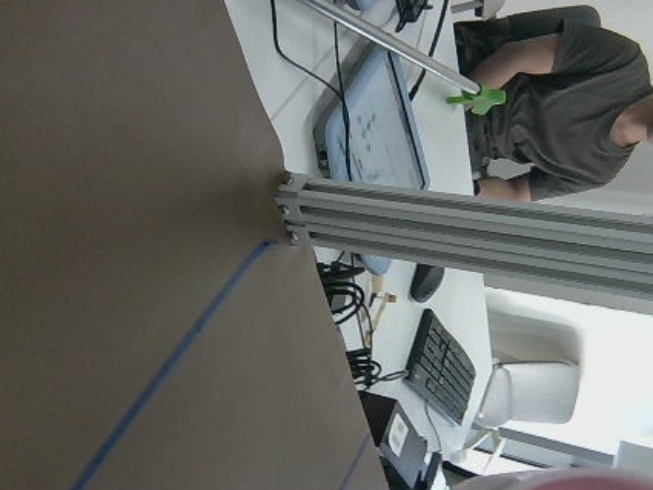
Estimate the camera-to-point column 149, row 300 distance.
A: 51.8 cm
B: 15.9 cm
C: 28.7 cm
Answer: A
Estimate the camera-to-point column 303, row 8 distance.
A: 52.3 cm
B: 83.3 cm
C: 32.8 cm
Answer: B
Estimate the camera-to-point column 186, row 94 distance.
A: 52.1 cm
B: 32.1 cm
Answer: A
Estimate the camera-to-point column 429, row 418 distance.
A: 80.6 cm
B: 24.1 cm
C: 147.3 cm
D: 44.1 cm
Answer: C
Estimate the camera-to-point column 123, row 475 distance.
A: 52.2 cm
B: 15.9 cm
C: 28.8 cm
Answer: A
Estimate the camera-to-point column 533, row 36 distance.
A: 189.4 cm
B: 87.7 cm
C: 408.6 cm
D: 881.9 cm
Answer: A
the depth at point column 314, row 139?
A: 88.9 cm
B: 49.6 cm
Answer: A
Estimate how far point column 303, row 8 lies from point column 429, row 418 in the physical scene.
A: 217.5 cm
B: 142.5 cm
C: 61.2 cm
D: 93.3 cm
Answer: D
